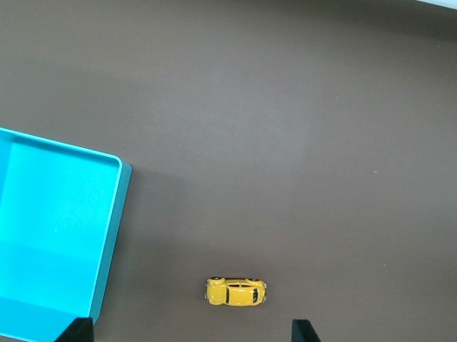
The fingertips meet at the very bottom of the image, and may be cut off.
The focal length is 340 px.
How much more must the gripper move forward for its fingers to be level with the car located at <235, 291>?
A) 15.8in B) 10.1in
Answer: A
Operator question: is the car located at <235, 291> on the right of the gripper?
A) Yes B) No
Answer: A
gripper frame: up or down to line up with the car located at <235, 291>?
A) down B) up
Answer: A
